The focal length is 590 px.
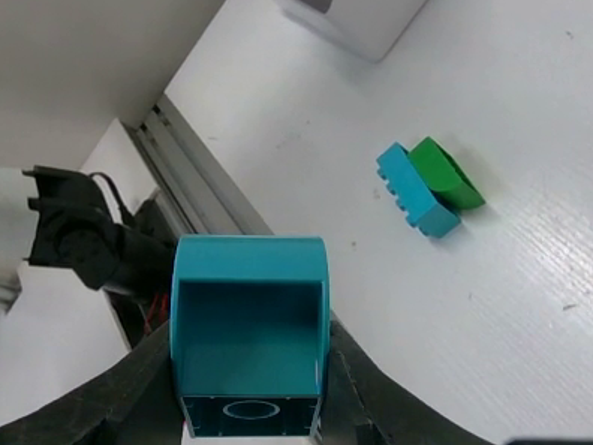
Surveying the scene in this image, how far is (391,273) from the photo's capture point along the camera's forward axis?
40.7cm

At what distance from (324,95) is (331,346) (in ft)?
1.41

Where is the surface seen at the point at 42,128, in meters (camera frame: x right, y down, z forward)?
(-0.326, -0.121, 0.747)

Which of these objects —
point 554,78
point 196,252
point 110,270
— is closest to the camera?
point 196,252

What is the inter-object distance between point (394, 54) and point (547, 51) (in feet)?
0.42

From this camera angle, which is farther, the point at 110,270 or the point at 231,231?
the point at 231,231

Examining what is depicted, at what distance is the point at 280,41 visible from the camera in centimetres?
60.5

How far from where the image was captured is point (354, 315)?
41.5cm

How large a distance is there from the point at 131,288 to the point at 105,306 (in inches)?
4.69

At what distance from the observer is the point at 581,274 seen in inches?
12.65

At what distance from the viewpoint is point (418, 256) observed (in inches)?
15.63

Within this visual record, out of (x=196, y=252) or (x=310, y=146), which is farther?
(x=310, y=146)

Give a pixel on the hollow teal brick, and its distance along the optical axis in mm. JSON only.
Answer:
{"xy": [249, 330], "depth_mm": 121}

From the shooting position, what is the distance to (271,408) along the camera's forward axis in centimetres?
12.5

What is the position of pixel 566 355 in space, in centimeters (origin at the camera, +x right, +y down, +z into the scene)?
(14.3, 7.1, 31.0)

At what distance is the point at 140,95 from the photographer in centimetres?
78.3

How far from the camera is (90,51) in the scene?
2.386 feet

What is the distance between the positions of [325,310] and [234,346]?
20 mm
